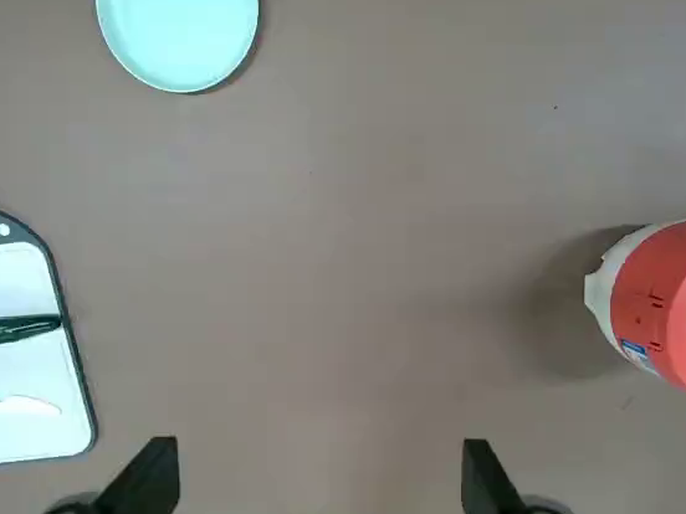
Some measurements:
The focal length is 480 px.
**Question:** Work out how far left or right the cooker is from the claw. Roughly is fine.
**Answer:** right: 30 cm

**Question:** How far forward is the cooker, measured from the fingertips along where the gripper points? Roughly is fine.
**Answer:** 28 cm

